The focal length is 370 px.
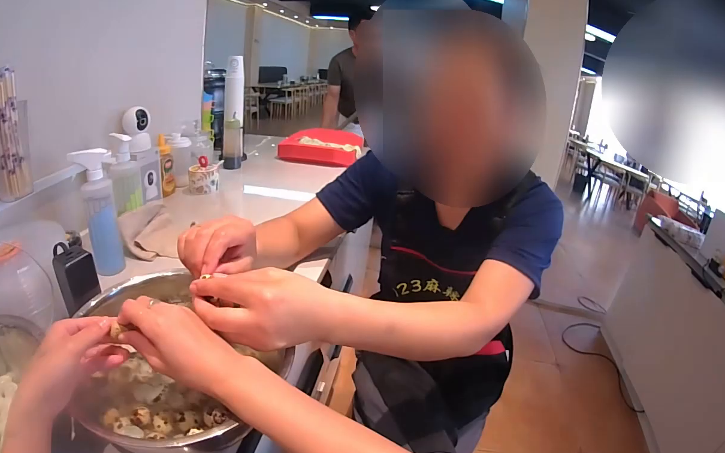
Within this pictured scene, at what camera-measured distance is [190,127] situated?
1.052m

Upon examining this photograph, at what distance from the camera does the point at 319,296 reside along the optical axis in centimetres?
34.9

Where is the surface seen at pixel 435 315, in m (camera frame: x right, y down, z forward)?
(0.087, 0.103, 0.422)

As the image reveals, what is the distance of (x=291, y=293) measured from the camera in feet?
1.076

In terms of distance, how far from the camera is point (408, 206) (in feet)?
2.251

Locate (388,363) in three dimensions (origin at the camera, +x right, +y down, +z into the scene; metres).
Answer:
(0.052, 0.259, 0.667)

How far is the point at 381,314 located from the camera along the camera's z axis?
388 millimetres

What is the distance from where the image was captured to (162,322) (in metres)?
0.261

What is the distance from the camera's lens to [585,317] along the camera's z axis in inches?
81.30

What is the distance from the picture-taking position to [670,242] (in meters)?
1.313

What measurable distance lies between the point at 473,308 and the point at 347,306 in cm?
18.6

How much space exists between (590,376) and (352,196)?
171.8 cm

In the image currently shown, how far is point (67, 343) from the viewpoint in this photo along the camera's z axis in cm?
22.8

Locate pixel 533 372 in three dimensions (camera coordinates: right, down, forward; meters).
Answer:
(0.898, 0.721, 1.646)
